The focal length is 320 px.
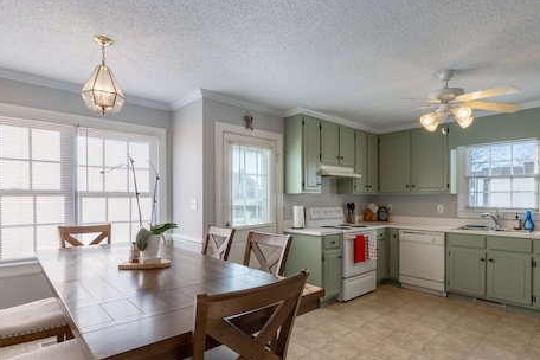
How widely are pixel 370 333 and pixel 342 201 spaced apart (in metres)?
2.37

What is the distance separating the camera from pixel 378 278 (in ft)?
14.4

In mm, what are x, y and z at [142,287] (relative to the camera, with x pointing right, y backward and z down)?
(-625, -1581, 532)

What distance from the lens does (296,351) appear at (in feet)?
8.45

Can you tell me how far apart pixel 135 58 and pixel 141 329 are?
7.51 ft

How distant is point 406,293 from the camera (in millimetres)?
4096

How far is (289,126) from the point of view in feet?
13.9

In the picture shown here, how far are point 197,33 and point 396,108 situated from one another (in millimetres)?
2780

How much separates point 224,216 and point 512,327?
3.09m

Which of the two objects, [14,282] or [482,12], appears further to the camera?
[14,282]

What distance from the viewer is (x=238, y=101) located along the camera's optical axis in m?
3.78

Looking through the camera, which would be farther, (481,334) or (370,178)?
(370,178)

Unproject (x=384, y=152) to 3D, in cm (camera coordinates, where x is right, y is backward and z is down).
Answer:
(182, -513, -43)

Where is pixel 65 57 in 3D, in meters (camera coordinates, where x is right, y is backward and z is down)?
(-1.62, -2.68, -0.96)

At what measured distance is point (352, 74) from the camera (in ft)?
9.84

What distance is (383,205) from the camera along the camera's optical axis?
17.4 feet

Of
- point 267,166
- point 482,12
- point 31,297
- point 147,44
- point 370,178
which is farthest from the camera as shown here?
point 370,178

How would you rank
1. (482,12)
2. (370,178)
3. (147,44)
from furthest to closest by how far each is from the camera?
(370,178)
(147,44)
(482,12)

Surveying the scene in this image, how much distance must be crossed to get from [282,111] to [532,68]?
2.56m

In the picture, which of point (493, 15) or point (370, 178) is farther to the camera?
point (370, 178)

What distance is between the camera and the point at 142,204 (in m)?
3.79

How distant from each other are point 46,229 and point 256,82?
245 cm

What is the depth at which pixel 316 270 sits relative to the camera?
3636mm
